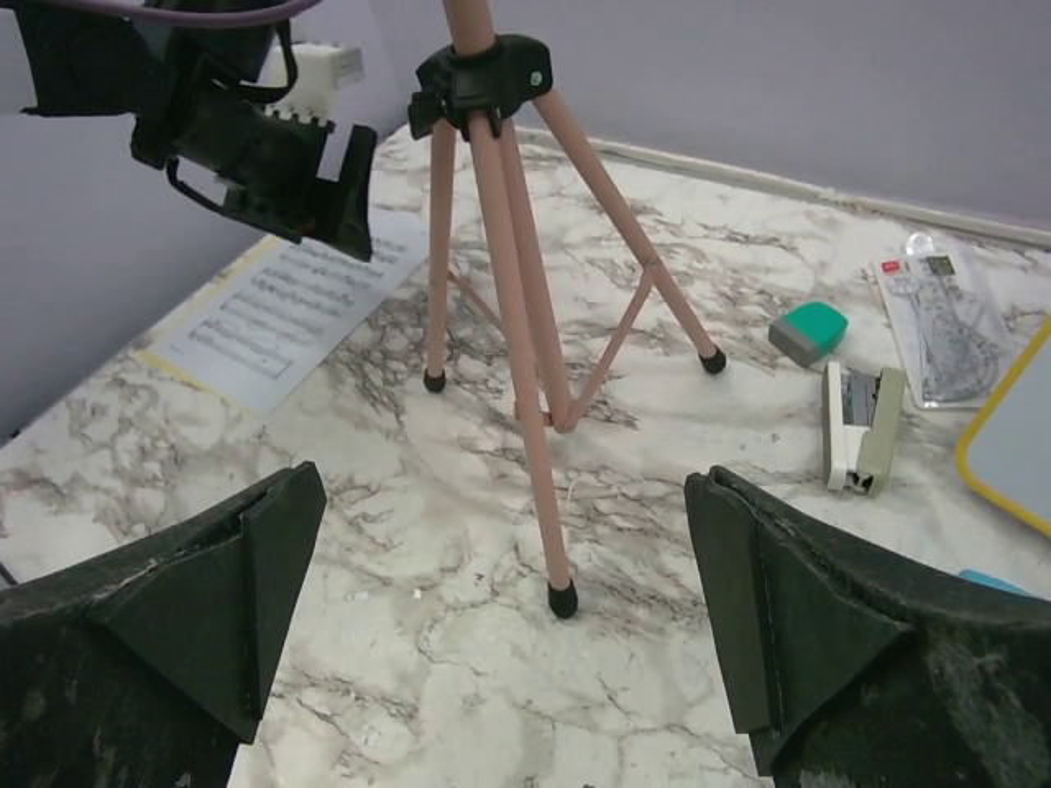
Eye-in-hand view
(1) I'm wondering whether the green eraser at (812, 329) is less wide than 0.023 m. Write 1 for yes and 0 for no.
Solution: 0
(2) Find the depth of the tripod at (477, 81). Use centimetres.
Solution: Close to 28.2 cm.
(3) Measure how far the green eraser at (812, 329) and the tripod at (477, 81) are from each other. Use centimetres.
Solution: Straight line: 35.6 cm.
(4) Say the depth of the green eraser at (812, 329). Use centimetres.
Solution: Depth: 52.0 cm.
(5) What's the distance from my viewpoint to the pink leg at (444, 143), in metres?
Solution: The camera is 0.324 m from the pink leg at (444, 143).
